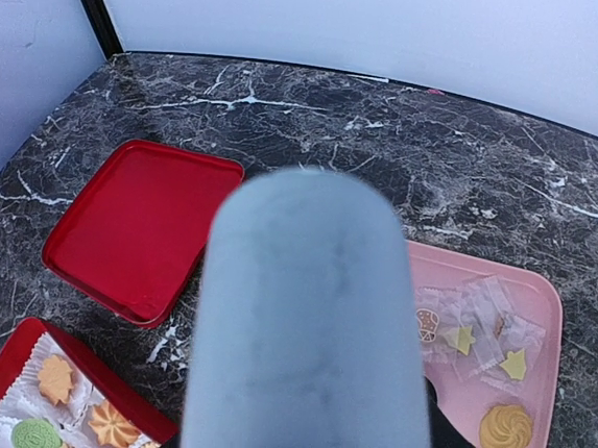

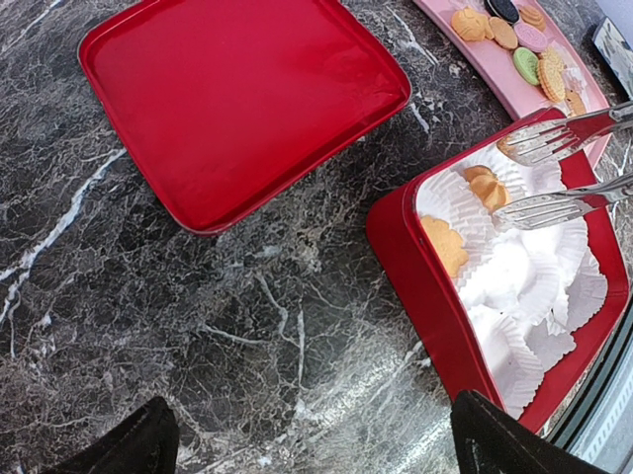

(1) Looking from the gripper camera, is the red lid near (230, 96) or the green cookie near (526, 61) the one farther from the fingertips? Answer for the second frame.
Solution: The green cookie.
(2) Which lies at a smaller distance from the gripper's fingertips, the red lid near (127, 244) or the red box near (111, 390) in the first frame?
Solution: The red box.
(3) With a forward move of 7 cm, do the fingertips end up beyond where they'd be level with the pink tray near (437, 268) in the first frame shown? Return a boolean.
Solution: False
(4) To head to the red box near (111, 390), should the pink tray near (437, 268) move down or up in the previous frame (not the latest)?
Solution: Down.
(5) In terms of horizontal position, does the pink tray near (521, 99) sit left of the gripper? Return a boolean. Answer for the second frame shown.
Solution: False
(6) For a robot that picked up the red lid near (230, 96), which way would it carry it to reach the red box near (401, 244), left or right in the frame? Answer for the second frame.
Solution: Right.
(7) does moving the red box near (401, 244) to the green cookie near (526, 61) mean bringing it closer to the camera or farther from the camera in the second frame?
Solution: Farther.
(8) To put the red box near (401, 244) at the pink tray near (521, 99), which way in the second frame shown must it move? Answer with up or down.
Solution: Up.
